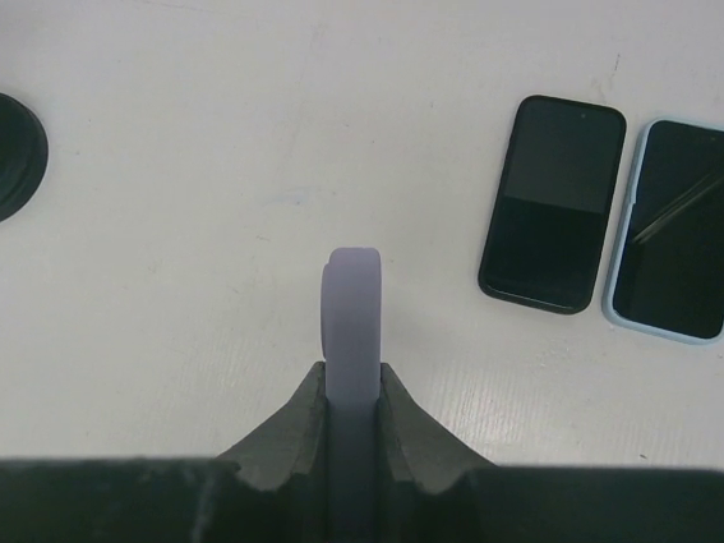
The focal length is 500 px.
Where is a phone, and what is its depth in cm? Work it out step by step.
Pixel: (556, 191)
Edge pixels: (530, 305), (575, 102)
Span in pixels = sqrt((575 - 530)^2 + (305 - 102)^2) = 208 px
Actual span: about 15.0 cm
Depth = focal length * actual span / span in pixels = 500 * 15.0 / 208 = 36.1 cm
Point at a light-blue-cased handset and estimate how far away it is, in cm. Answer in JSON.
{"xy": [613, 316], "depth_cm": 32.5}
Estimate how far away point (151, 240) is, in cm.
37.4
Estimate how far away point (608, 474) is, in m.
0.034
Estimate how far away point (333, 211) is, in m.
0.365
